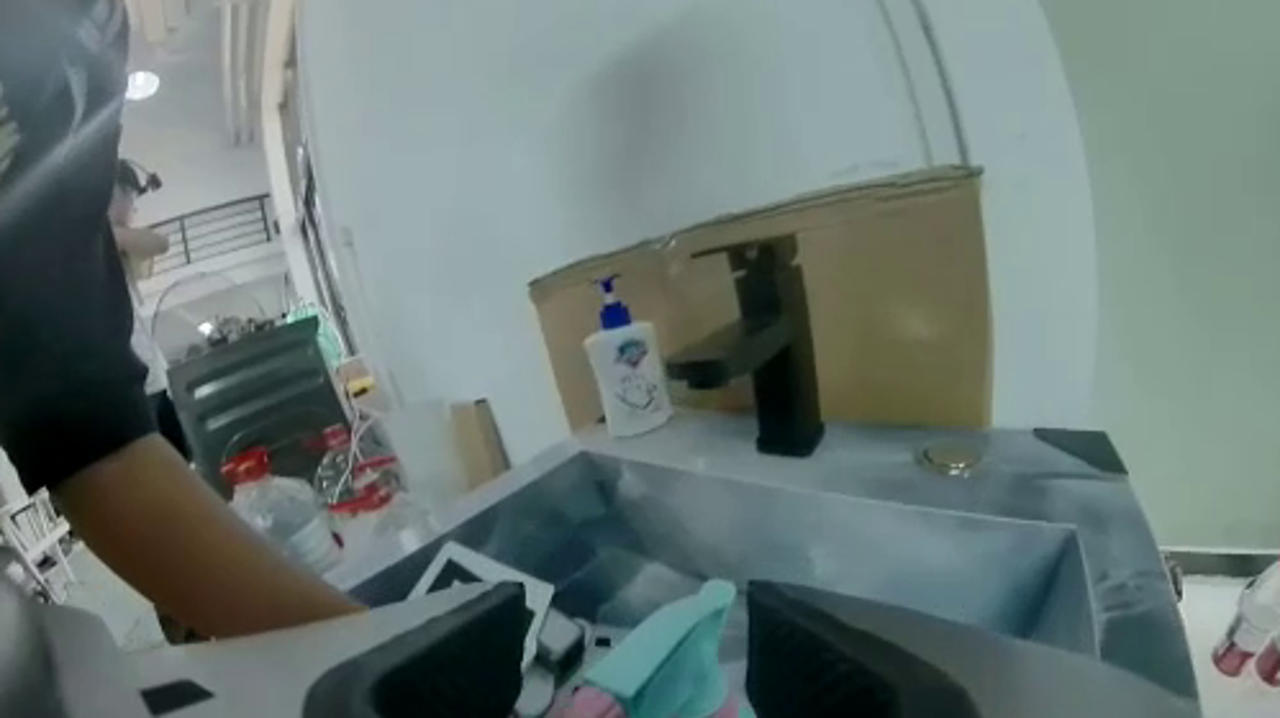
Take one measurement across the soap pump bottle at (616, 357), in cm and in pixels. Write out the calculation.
Real span ≈ 7.1 cm
Edge pixels: (590, 364), (654, 347)
Apparent span = √((654 − 590)² + (364 − 347)²) = 66 px
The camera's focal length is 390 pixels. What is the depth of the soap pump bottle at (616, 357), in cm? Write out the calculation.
Distance from the camera = focal length × real span / apparent span = 390 × 7.1 / 66 = 42.0 cm
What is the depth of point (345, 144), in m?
1.17
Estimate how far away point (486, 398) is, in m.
0.98
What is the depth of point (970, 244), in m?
0.23
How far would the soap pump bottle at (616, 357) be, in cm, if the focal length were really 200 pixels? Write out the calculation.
Distance from the camera = focal length × real span / apparent span = 200 × 7.1 / 66 = 21.5 cm
